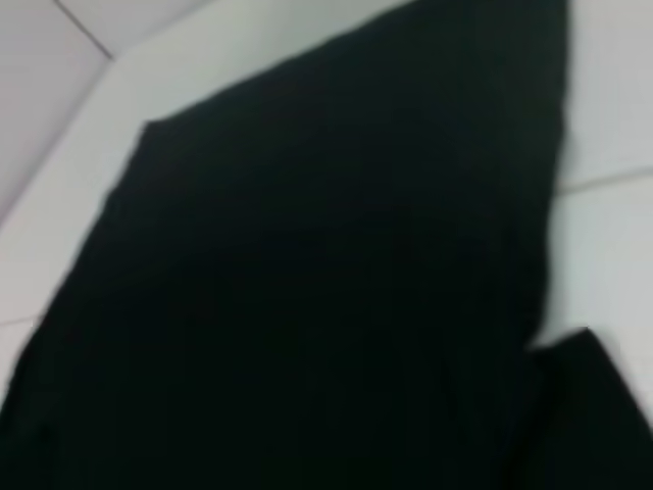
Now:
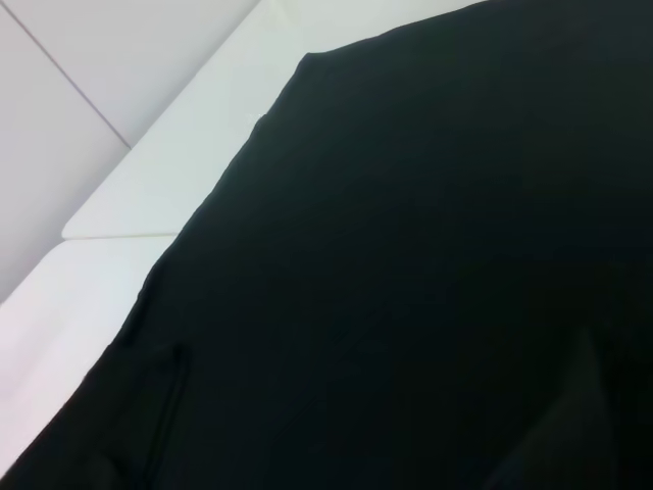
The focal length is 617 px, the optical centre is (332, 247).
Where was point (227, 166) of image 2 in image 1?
[82, 242]
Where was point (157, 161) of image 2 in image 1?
[19, 246]
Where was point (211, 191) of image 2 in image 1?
[69, 268]
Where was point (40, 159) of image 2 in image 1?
out of view
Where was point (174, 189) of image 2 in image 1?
[36, 271]
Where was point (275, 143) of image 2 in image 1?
[123, 213]
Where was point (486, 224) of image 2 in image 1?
[290, 265]
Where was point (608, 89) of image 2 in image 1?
[374, 134]
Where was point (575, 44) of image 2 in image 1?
[353, 95]
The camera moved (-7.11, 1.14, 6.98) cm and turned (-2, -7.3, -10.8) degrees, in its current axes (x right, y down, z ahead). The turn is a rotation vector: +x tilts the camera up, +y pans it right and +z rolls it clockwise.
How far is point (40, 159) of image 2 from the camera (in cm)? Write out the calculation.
Match in image 1: out of view, so can't triangulate
Depth by eye ~ 82.5 cm
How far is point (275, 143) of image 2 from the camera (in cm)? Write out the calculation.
Match in image 1: (123, 213)
Lens distortion: small
With the camera's turn undone = (123, 213) rotated by (2, 7.3, 10.8) degrees = (218, 163)
Shift in x = 218 - 275 = -57 px
Pixels from centre = 218 - 332 = -114 px
Depth = (focal length * move right - pixels from centre * move ahead) / shift = (617 * (-7.11) - (-114) * 6.98) / (-57) = (-4386.87 - (-795.72)) / (-57) = -3591.15 / (-57) = 63.0 cm
